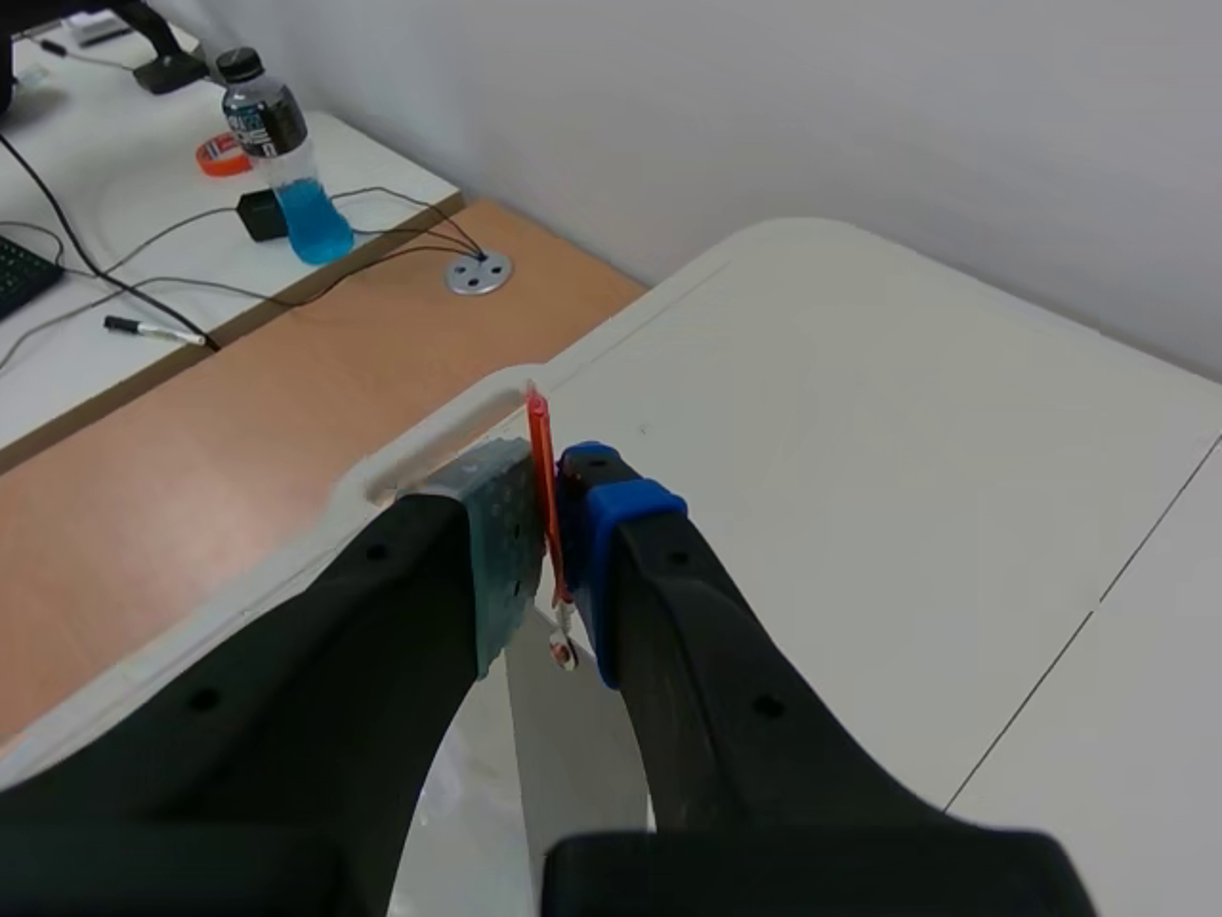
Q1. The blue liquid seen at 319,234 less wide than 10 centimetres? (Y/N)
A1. Y

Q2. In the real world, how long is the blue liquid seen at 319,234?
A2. about 8.9 centimetres

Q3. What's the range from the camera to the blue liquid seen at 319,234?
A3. about 84.6 centimetres

